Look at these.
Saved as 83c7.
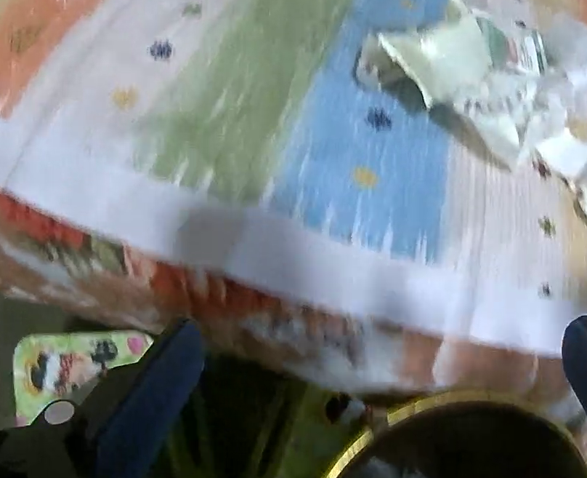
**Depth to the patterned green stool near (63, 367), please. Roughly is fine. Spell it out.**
fifty-one centimetres

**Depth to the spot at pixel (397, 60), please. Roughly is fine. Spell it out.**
twenty-nine centimetres

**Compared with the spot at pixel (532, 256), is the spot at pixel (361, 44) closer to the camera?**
no

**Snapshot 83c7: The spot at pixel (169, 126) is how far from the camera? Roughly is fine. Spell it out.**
thirty centimetres

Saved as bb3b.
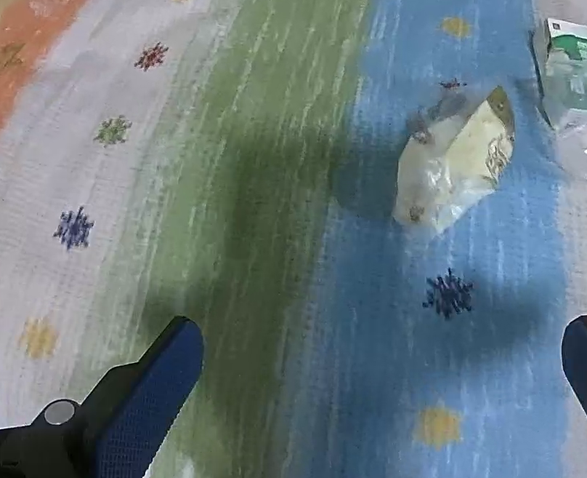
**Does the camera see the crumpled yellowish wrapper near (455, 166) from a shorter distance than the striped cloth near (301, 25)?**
yes

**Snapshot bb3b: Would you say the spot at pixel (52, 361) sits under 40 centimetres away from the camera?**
yes

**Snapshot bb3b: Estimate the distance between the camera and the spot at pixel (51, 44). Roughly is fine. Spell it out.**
twenty-seven centimetres

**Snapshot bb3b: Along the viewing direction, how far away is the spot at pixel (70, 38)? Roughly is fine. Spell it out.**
twenty-seven centimetres

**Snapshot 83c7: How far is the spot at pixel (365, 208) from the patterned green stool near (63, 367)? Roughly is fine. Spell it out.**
forty-five centimetres

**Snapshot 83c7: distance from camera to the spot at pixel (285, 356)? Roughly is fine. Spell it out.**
thirty-one centimetres

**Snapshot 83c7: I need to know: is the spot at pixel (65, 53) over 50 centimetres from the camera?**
no

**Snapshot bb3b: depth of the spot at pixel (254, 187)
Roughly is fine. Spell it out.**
twenty-two centimetres

